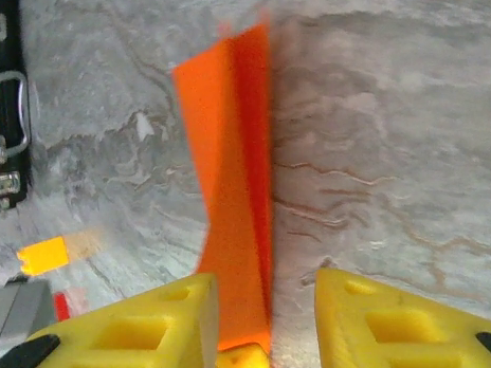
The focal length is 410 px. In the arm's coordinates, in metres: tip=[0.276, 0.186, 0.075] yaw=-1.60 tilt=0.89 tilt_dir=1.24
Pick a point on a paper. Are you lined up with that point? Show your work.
Paper: pixel (229, 166)
Where the gripper would land if lowered vertically: (411, 218)
Error right in the picture ≈ -0.086 m
Error up in the picture ≈ 0.001 m
Picture right, in the arm's axes = (cos(yaw), sin(yaw)) = (cos(-1.60), sin(-1.60)) = (-0.029, -1.000)
Picture up, in the arm's axes = (-sin(yaw), cos(yaw)) = (1.000, -0.029)
Move = error right · picture right + error up · picture up = -0.086 · (-0.029, -1.000) + 0.001 · (1.000, -0.029) = (0.003, 0.086) m
Target = tip + move = (0.276, 0.186) + (0.003, 0.086) = (0.279, 0.272) m
Distance to move = √(0.003² + 0.086²) = 0.086 m
Lined up (within 0.02 m)? 0.086 ≥ 0.02, so no
